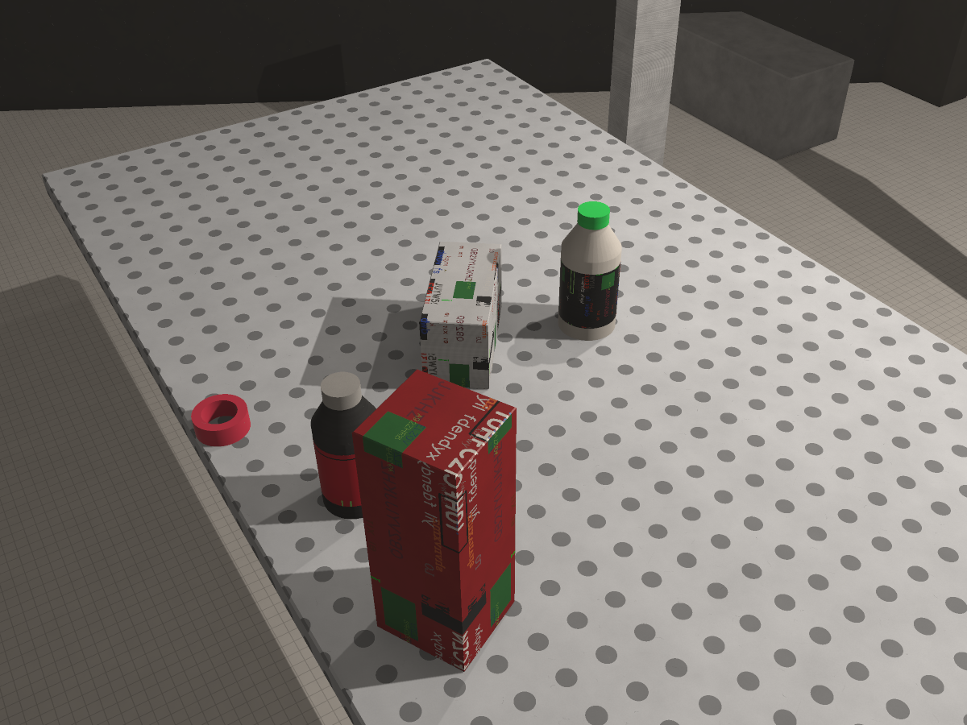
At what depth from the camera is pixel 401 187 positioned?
48.85 inches

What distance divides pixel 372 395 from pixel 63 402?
138.6 centimetres

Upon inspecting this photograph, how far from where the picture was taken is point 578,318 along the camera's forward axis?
0.981 metres

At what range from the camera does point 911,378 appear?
37.20 inches

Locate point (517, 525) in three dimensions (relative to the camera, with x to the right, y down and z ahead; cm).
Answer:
(2.8, 13.2, 80.9)

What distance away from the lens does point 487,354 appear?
913mm

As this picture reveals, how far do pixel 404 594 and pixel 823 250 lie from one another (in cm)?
206.8

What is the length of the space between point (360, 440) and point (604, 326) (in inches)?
17.09

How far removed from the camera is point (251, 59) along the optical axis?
10.231 feet

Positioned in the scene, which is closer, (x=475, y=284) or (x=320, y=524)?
(x=320, y=524)

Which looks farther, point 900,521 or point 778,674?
point 900,521

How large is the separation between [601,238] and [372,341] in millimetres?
248

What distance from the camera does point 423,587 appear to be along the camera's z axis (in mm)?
669

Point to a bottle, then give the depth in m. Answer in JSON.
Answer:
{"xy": [589, 275], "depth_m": 0.947}

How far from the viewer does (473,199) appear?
121.5 cm

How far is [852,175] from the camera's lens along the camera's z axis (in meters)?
2.791

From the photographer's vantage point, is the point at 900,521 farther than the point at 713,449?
No

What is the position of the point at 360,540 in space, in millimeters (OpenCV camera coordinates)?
(-98, 142, 799)
